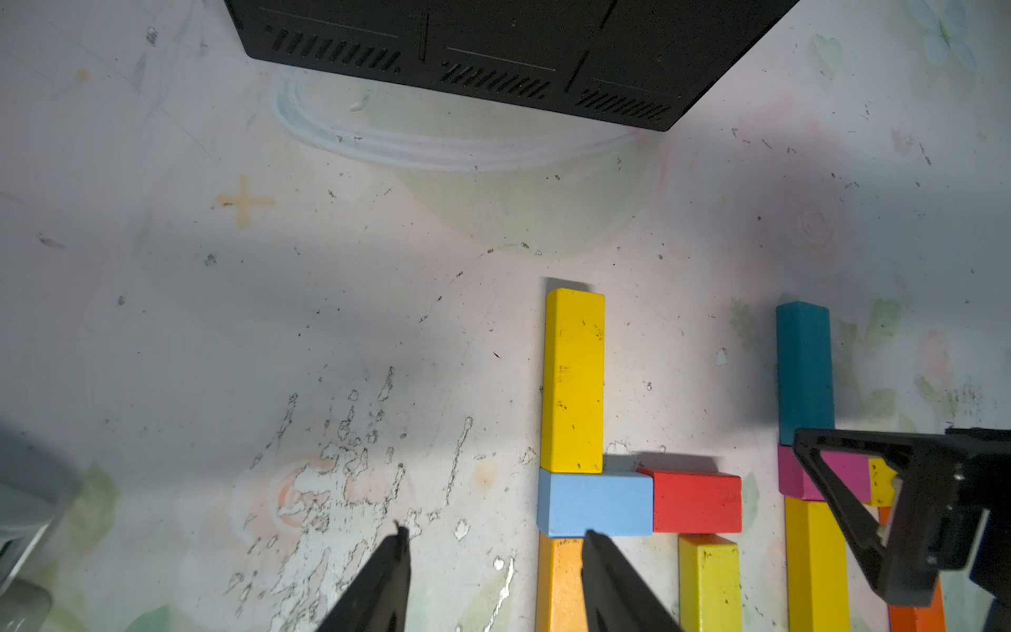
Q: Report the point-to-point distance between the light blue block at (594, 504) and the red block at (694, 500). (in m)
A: 0.062 m
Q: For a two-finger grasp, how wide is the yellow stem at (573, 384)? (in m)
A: 0.033 m
